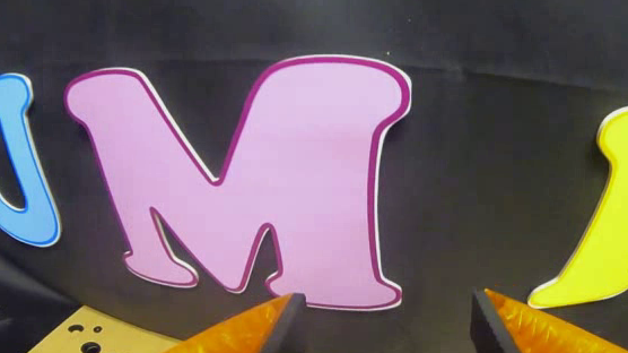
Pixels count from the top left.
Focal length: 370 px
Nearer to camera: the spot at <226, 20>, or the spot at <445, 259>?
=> the spot at <226, 20>
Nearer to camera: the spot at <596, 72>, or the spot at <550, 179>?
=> the spot at <596, 72>
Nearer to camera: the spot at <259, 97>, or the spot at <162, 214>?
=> the spot at <259, 97>
